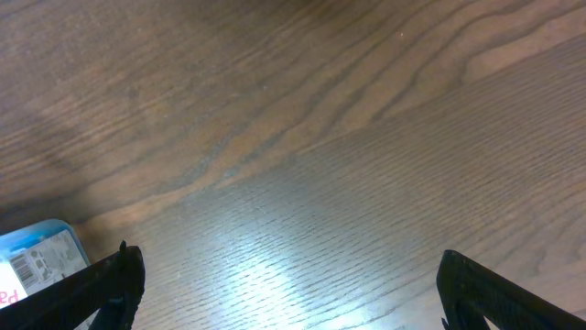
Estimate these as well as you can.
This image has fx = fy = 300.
Question: fingertips—the barcode distance? No need to be exact.
Answer: approx 22 cm

